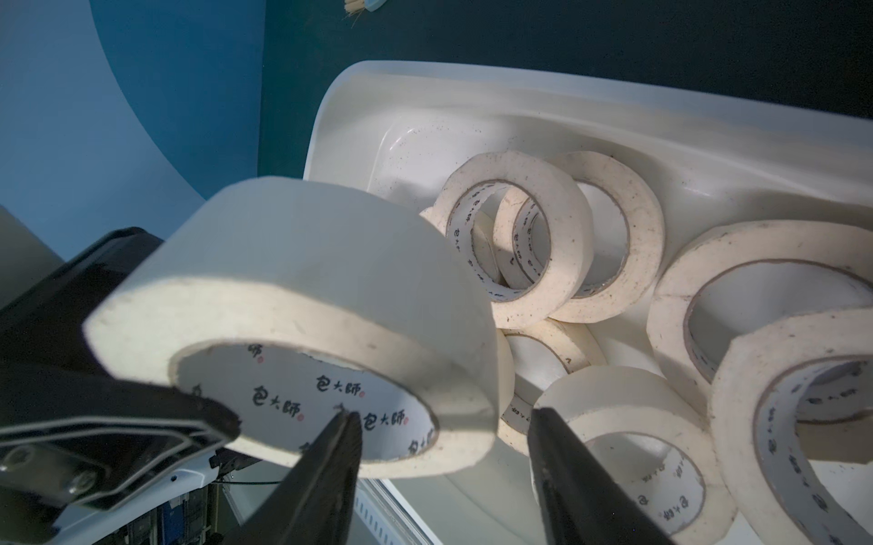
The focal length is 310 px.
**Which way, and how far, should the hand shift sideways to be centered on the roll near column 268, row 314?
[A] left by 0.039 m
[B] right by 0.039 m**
[A]

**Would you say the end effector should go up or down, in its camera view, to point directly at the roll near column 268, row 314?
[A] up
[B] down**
[A]

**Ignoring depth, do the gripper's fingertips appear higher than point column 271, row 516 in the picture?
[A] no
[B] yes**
[B]

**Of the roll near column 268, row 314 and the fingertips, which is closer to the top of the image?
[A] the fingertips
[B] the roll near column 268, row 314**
[B]

